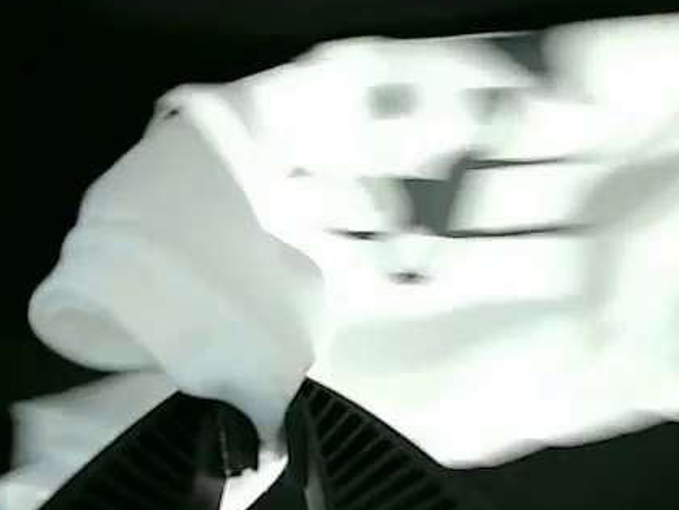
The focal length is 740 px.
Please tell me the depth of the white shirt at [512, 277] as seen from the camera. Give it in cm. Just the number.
19.2
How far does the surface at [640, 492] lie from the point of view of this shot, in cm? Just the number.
22.3
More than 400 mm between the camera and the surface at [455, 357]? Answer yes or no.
no
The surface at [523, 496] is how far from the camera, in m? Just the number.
0.226
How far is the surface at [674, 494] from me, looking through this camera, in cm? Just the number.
22.2
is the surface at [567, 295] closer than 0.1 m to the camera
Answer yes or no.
no
